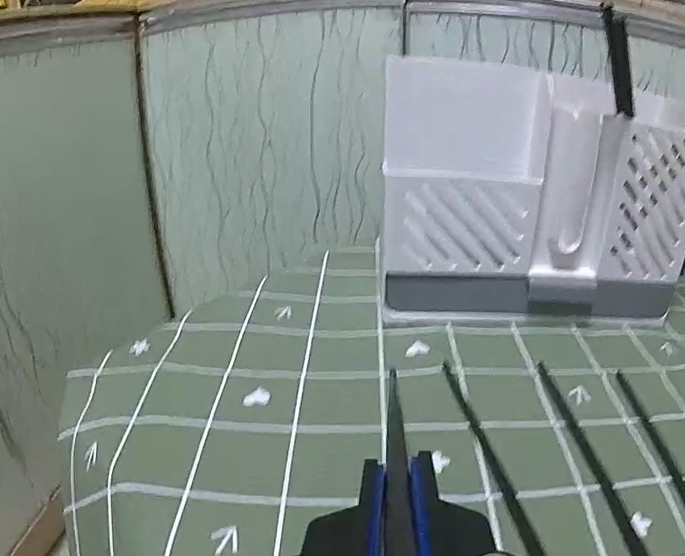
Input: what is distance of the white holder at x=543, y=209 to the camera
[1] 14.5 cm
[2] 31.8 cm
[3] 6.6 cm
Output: 2
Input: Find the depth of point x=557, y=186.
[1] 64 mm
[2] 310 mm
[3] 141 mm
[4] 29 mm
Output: 2
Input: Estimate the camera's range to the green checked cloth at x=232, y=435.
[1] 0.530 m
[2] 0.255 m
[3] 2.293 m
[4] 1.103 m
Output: 2
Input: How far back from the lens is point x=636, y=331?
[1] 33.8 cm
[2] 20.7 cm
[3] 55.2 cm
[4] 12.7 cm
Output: 1
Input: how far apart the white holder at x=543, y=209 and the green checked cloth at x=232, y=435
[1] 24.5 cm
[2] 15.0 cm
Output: 1
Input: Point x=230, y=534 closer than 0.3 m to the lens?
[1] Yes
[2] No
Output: 1
